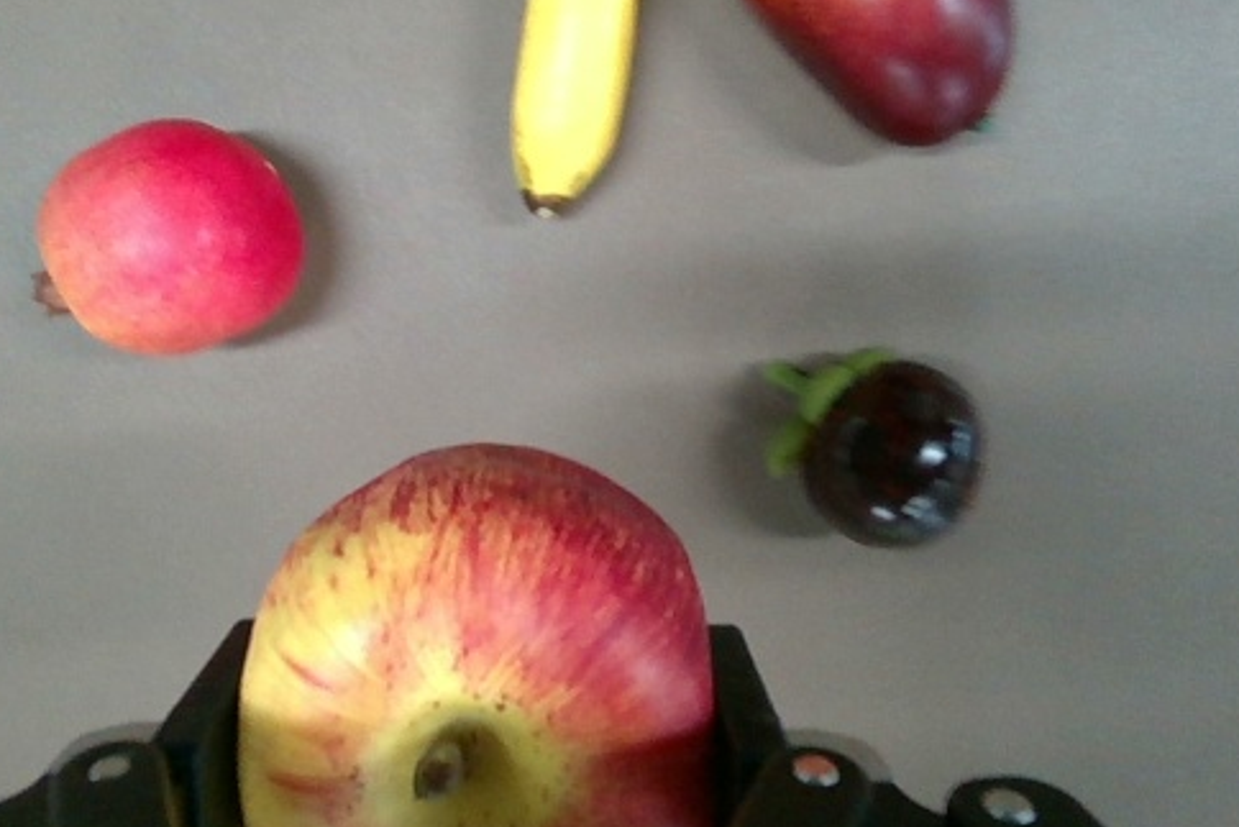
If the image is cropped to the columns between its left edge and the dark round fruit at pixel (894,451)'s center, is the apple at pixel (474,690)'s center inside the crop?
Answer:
yes
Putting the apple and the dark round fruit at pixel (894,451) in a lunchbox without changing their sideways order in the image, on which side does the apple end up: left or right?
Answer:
left
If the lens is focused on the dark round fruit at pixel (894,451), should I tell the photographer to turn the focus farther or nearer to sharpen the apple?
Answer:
nearer
